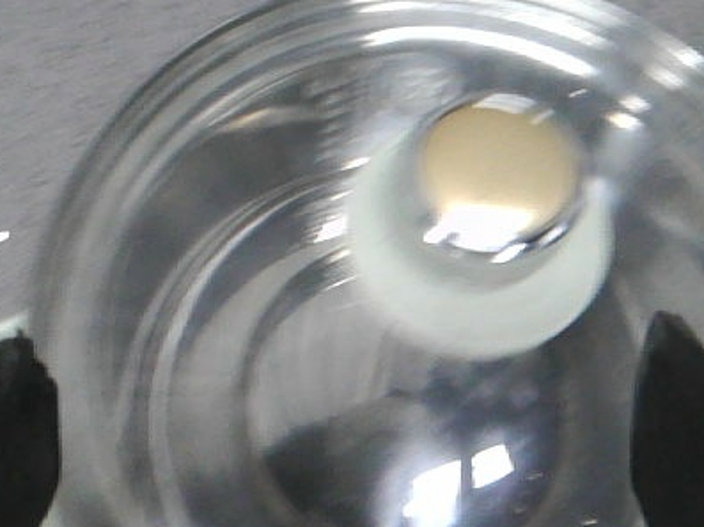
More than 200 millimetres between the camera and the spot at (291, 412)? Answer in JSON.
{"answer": true}
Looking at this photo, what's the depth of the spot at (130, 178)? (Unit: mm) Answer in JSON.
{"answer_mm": 274}
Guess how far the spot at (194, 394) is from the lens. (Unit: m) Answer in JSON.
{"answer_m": 0.309}
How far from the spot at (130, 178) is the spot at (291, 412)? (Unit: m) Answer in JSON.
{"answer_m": 0.118}
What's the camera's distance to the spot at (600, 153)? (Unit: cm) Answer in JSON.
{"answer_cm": 32.0}
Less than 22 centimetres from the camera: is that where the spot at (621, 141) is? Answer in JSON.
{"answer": false}
